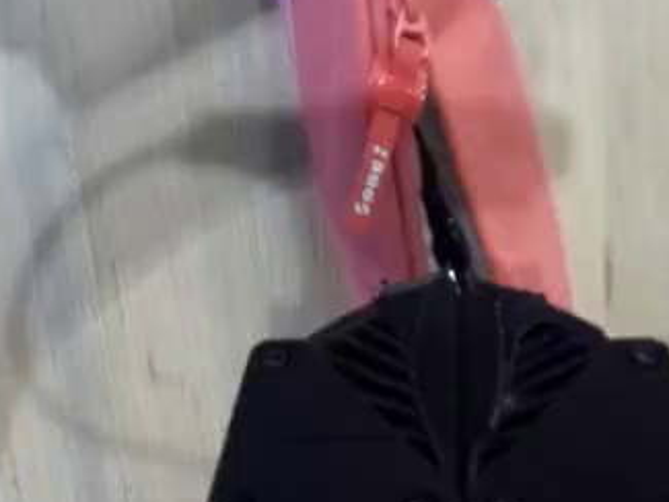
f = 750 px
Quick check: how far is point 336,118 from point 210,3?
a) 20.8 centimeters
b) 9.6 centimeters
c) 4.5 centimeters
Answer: b
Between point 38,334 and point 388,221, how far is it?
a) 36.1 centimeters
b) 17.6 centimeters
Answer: b
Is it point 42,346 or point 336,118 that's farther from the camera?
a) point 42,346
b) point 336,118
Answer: a
